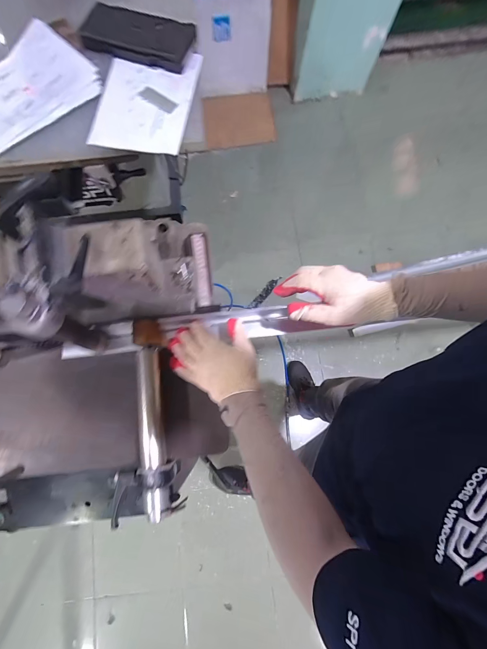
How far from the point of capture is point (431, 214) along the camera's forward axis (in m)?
1.924

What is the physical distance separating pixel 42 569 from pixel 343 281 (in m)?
1.919

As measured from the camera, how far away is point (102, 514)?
506 mm

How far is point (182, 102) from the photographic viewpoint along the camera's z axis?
0.701 metres

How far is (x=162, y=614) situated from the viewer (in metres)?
1.164

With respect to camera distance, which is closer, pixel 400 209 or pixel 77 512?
pixel 77 512

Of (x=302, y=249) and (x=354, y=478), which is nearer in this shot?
(x=354, y=478)

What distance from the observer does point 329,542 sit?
10.51 inches

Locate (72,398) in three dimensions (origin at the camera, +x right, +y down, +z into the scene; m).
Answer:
(-0.328, 0.144, 0.482)

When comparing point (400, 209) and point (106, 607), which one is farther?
point (400, 209)

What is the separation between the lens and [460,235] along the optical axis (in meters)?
1.885

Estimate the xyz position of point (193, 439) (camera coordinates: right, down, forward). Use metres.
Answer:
(-0.090, 0.204, 0.453)

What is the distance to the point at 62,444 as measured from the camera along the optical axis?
0.447 metres

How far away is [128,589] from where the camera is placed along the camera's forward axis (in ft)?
3.738

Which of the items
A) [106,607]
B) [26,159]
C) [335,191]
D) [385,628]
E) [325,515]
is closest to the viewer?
[385,628]

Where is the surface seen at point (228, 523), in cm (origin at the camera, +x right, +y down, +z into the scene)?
(-7.8, 99.0, 124.5)

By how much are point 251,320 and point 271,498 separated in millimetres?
308

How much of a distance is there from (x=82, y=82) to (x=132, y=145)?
9.02 inches

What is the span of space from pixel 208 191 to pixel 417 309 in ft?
5.566

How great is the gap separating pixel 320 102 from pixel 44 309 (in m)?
2.417

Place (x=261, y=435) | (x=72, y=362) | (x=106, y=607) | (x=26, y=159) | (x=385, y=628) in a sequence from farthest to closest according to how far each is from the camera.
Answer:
(x=106, y=607) → (x=26, y=159) → (x=72, y=362) → (x=261, y=435) → (x=385, y=628)

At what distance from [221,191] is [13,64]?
1.260 metres

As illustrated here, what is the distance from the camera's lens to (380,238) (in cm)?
182.2
